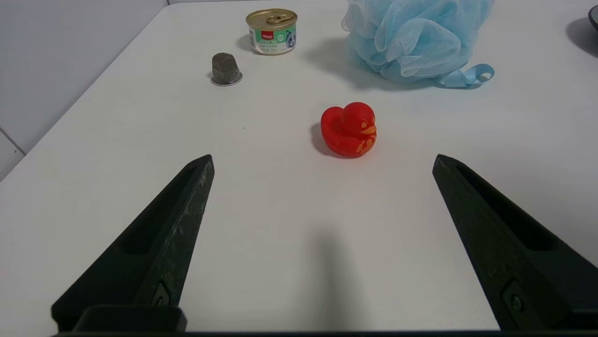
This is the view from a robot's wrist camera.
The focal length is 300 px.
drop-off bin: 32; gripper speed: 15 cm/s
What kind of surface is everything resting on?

A plain white tabletop

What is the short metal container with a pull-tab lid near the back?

A small tin can

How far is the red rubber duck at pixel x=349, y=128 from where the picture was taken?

Roughly 23.4cm from the viewpoint.

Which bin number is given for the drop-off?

32

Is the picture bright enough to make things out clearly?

Yes, it's well lit

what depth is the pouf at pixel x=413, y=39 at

Estimated at 26.9cm.

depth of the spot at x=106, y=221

Maybe 21.7cm.

